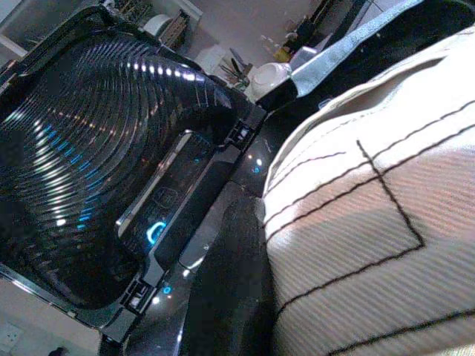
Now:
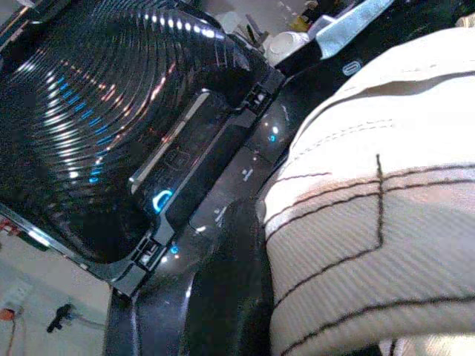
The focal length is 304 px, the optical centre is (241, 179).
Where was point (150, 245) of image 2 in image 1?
[139, 287]
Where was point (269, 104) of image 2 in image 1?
[252, 138]
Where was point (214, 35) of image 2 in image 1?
[195, 78]
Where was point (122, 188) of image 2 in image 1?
[109, 232]
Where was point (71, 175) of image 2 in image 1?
[58, 223]
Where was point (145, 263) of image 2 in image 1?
[135, 306]
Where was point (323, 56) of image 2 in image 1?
[299, 95]
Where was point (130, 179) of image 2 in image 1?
[117, 222]
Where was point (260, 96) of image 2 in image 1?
[243, 132]
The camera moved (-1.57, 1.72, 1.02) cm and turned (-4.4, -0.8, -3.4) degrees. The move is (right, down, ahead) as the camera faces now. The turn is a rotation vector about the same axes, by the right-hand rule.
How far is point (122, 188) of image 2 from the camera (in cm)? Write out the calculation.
Same point in image 1: (109, 232)
Lens distortion: small
With the camera's turn undone = (109, 232) rotated by (4.4, 0.8, 3.4) degrees = (113, 200)
Shift in y = 200 - 188 = 12 px
Pixels from centre = 200 - 179 = 21 px
Depth = (focal length * move down - pixels from centre * move ahead) / shift = (304 * 1.72 - 21 * 1.02) / 12 = (522.88 - 21.42) / 12 = 501.46 / 12 = 41.8 cm
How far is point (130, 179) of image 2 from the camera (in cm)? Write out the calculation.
Same point in image 1: (117, 222)
Lens distortion: small
With the camera's turn undone = (117, 222) rotated by (4.4, 0.8, 3.4) degrees = (121, 191)
Shift in y = 191 - 179 = 12 px
Pixels from centre = 191 - 179 = 12 px
Depth = (focal length * move down - pixels from centre * move ahead) / shift = (304 * 1.72 - 12 * 1.02) / 12 = (522.88 - 12.24) / 12 = 510.64 / 12 = 42.6 cm
